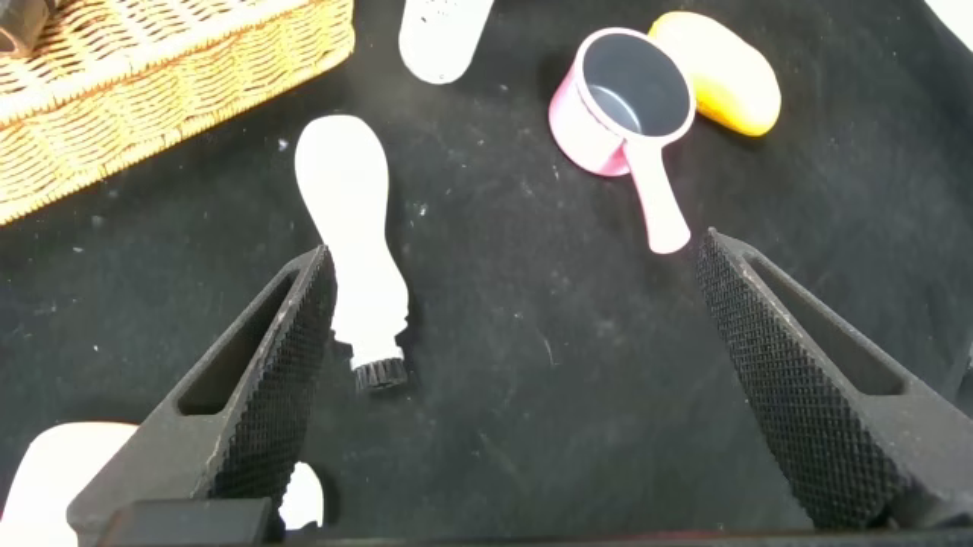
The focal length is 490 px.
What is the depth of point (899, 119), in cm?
47.6
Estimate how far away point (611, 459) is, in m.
0.28
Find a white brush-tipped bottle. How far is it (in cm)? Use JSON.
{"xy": [339, 157], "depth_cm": 26.2}
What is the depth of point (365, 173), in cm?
26.6
